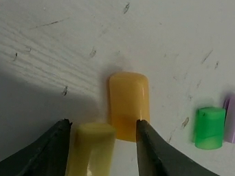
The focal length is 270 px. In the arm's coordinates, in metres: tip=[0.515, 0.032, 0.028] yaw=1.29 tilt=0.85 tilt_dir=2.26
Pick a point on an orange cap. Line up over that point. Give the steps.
Orange cap: pixel (128, 101)
Spot straight below the gripper: (100, 120)
Error right in the image ≈ 0.015 m
Error up in the image ≈ 0.010 m
Image right, in the arm's axes = (cos(yaw), sin(yaw)) = (cos(1.29), sin(1.29)) = (0.277, 0.961)
Image up, in the arm's axes = (-sin(yaw), cos(yaw)) = (-0.961, 0.277)
Move = error right · image right + error up · image up = 0.015 · (0.277, 0.961) + 0.010 · (-0.961, 0.277) = (-0.005, 0.017) m
Target = tip + move = (0.515, 0.032) + (-0.005, 0.017) = (0.510, 0.049) m
Length of the move = √((-0.005)² + 0.017²) = 0.018 m
Already lined up (within 0.02 m)? 0.018 < 0.02, so yes
